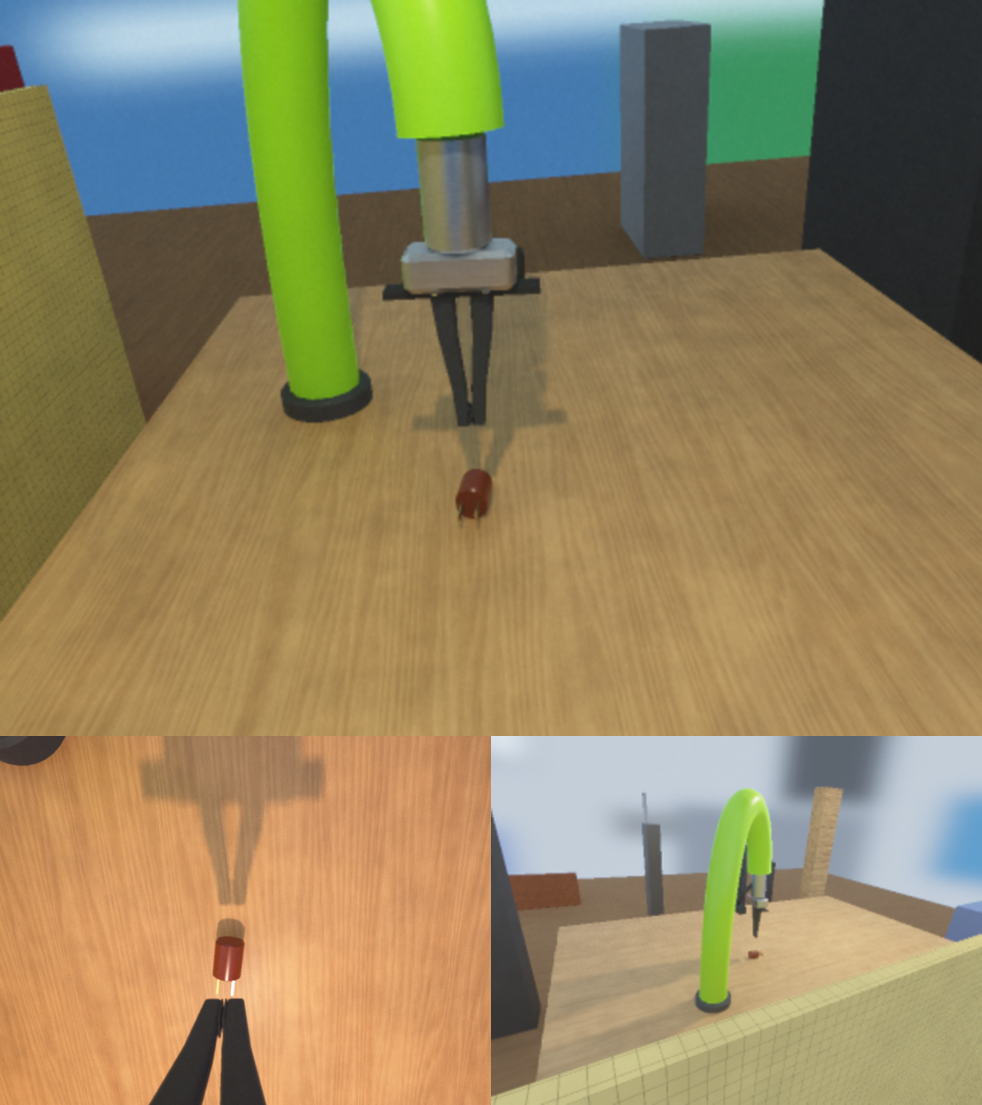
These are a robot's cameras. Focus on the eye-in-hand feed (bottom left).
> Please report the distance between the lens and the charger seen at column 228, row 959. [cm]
14.2 centimeters
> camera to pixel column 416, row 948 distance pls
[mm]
169 millimeters
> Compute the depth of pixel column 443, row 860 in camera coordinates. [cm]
15.6 centimeters
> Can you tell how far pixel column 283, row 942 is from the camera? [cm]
16.8 centimeters
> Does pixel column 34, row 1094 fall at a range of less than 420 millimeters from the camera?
yes
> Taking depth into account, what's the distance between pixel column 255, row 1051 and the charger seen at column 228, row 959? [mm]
113 millimeters
